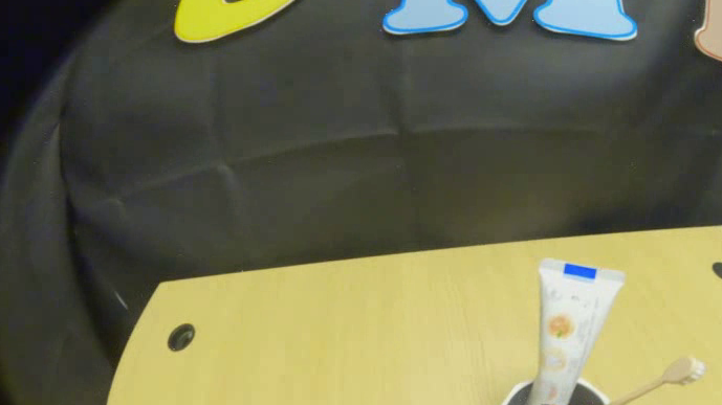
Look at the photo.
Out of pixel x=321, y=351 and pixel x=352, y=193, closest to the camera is pixel x=321, y=351.
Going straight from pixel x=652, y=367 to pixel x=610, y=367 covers 0.051 metres.
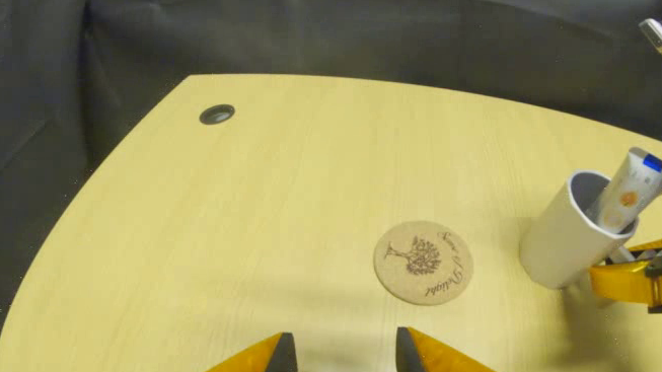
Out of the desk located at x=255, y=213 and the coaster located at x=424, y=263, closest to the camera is the coaster.
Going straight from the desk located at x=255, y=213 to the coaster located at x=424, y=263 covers 0.187 metres.
